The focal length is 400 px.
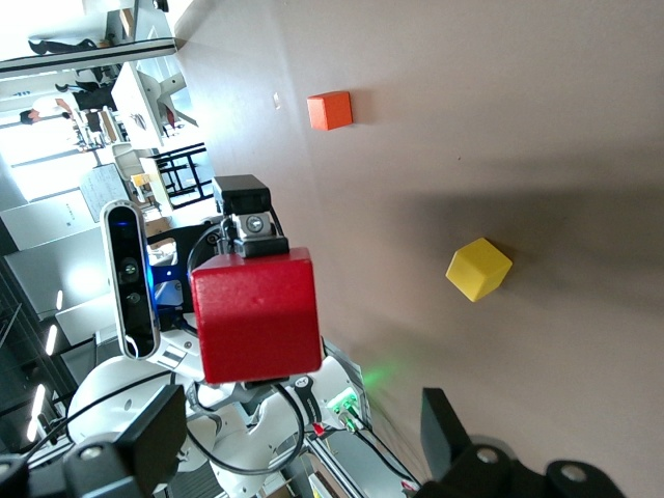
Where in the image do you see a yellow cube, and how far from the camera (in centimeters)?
(477, 269), 44.8 centimeters

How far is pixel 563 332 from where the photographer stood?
44.1 centimetres

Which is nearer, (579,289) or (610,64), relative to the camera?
(610,64)

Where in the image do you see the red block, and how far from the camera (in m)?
(256, 314), 0.163 m

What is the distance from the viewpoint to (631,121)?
1.034 ft

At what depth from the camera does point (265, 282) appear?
164 millimetres

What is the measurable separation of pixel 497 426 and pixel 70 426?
585 mm

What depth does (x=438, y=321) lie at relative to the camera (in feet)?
2.07

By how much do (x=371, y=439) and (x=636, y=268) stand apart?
36.15 inches

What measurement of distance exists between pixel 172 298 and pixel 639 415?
1.511ft

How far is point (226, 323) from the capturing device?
0.16 metres

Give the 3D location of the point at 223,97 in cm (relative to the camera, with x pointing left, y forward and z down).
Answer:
(29.7, 107.1, -41.2)

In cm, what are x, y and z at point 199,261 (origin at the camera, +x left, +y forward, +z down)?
(9.2, 27.4, 0.8)

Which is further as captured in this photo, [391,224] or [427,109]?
[391,224]

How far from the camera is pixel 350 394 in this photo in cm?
107.4

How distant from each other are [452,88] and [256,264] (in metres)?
0.38

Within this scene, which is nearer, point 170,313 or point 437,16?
point 170,313

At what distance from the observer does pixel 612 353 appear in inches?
15.79

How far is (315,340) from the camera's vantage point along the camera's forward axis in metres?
0.17
